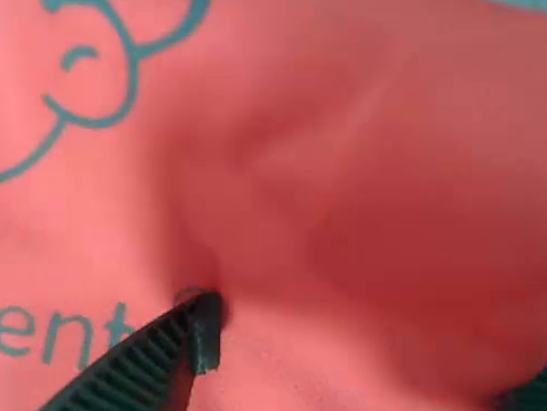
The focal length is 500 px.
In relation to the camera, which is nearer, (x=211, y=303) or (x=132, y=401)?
(x=132, y=401)

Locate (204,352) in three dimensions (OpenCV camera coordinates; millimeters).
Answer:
(-17, 36, 120)

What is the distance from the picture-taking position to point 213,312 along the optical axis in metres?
0.12

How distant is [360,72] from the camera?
4.35 inches

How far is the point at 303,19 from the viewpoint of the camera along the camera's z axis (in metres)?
0.11

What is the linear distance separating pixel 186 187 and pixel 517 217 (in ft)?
0.25

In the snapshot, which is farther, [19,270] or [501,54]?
[19,270]

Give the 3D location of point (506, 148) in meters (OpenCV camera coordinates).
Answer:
(0.051, -0.012, 0.113)

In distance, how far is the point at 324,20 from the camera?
108mm

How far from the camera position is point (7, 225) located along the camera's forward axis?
12.8cm

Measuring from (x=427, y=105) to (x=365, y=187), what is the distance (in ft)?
0.07

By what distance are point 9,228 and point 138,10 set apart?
2.56 inches

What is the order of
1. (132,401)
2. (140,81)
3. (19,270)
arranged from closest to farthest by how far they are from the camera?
1. (132,401)
2. (140,81)
3. (19,270)

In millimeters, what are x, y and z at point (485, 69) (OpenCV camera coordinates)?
(44, -28, 108)

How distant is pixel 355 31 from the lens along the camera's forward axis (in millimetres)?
108

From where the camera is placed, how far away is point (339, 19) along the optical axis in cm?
10.7

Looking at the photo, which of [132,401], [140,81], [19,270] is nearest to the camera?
[132,401]

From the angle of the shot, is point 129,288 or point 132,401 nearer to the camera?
point 132,401

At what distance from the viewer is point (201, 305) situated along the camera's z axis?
12.3 centimetres

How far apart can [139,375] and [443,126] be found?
0.274ft

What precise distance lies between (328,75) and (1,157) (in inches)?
3.21

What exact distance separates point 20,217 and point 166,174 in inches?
1.66

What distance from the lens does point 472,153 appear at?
114 millimetres
